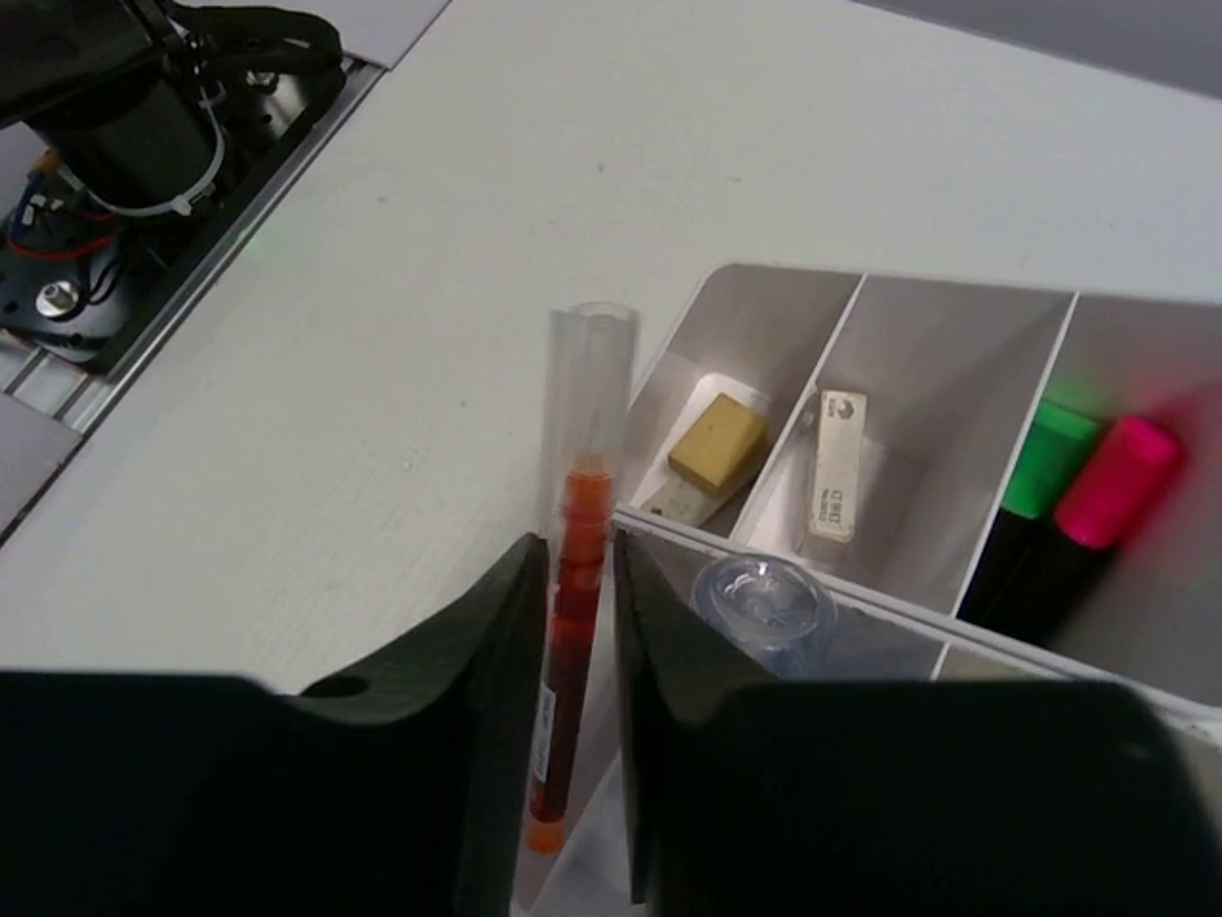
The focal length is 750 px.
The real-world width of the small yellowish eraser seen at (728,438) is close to 24mm.
